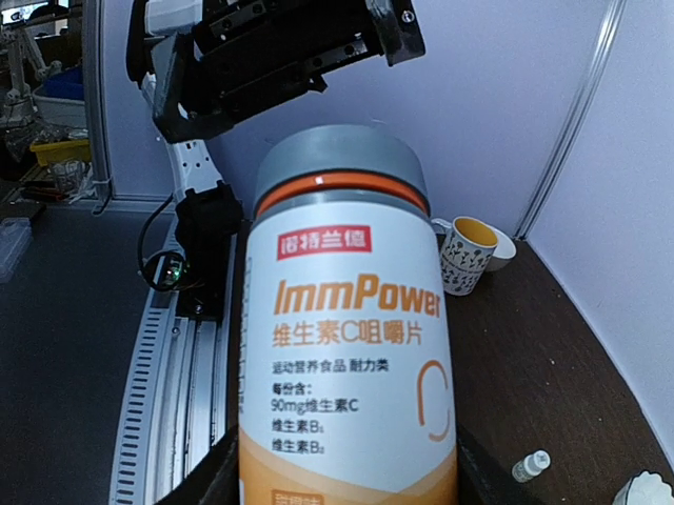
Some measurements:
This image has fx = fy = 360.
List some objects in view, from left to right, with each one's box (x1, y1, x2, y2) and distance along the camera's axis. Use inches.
1. yellow plastic bin: [31, 139, 92, 166], 25.8 in
2. white plastic bin: [33, 86, 86, 128], 24.4 in
3. blue plastic bin: [43, 66, 84, 101], 23.3 in
4. clear plastic container: [49, 160, 87, 195], 24.1 in
5. white patterned mug: [432, 217, 498, 296], 21.8 in
6. white bowl: [485, 226, 517, 271], 26.3 in
7. small white bottle: [512, 450, 551, 483], 13.0 in

